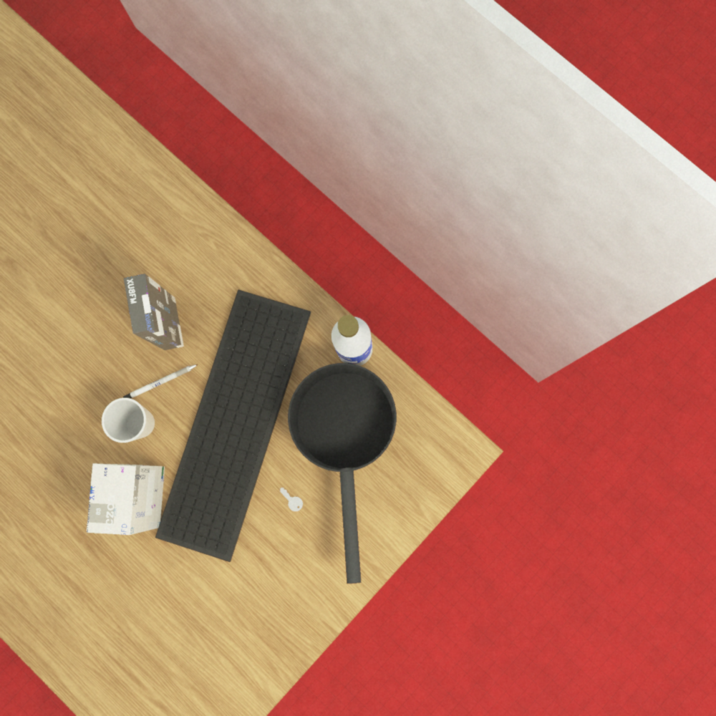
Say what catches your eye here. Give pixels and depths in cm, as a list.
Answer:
- key [292,500]: 138.7 cm
- pot [343,433]: 139.7 cm

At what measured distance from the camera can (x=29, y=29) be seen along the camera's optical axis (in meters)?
1.519

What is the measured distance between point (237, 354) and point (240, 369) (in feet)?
0.081

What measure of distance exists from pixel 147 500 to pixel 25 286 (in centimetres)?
44.9

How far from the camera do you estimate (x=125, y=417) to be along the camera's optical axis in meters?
1.405

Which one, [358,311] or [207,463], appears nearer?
[207,463]

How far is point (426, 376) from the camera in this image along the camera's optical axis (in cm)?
212.5

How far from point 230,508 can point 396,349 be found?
864 mm

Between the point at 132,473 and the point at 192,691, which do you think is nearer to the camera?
the point at 132,473

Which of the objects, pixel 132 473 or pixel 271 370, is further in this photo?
pixel 271 370

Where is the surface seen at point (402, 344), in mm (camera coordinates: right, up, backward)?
(114, 36, -2139)

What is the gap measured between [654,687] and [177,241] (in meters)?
1.522

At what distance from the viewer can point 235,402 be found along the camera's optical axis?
1398 millimetres

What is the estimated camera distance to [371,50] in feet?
3.864

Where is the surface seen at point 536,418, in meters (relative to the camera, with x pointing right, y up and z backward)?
(0.446, -0.151, -2.101)

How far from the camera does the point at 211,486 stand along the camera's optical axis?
138.2cm

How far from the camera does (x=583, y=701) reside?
2008mm

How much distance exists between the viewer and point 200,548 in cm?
137.1
